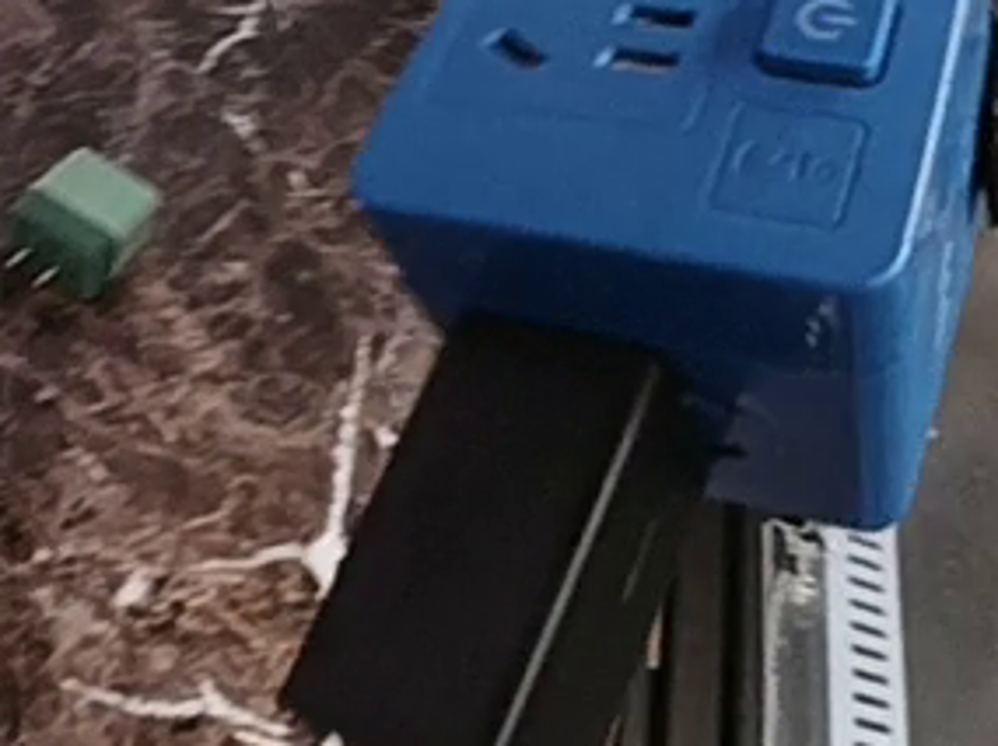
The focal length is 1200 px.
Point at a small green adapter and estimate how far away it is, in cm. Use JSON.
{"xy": [82, 218], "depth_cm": 40.9}
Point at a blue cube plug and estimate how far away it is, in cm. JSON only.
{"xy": [681, 127], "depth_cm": 11.3}
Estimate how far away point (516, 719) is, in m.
0.11
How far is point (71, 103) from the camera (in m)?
0.48
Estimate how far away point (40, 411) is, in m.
0.39
